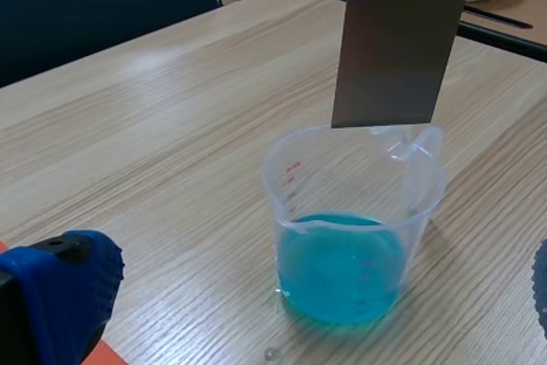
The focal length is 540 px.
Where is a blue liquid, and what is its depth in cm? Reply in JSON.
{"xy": [341, 278], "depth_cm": 27.7}
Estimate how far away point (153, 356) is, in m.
0.293
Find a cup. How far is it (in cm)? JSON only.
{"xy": [356, 193], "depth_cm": 33.8}
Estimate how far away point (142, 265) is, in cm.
34.5
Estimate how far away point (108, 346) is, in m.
0.297
